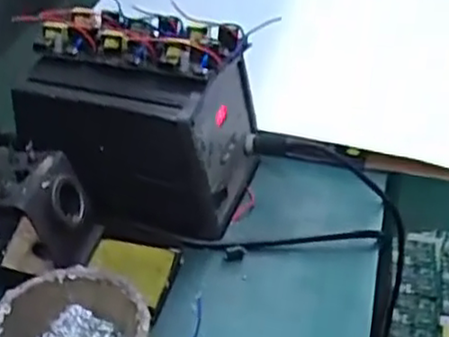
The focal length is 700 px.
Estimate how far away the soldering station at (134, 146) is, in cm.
56.1
